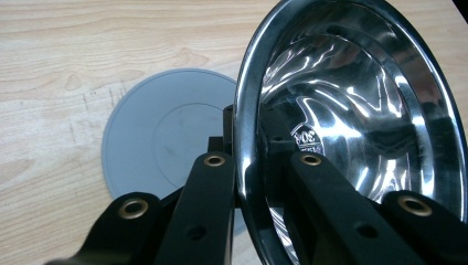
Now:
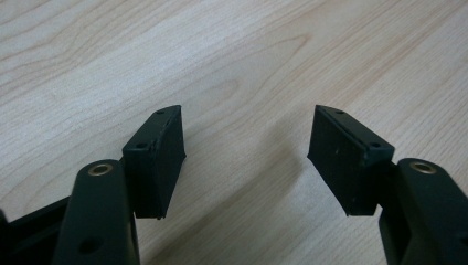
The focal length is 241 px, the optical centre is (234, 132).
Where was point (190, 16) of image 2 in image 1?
out of view
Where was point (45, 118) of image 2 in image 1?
out of view
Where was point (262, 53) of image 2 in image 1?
out of view
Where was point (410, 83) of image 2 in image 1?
out of view
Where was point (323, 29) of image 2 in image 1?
out of view
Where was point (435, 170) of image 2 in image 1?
on the gripper
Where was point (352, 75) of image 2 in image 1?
out of view
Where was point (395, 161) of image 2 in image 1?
on the gripper
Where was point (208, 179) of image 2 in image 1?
out of view
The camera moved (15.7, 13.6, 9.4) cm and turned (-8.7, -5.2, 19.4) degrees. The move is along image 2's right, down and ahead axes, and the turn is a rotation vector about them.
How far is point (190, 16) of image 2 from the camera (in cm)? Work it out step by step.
Match in image 1: out of view, so can't triangulate
Depth by eye ≈ 12.4 cm
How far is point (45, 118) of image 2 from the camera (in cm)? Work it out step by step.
Match in image 1: out of view, so can't triangulate
Depth by eye ≈ 10.2 cm
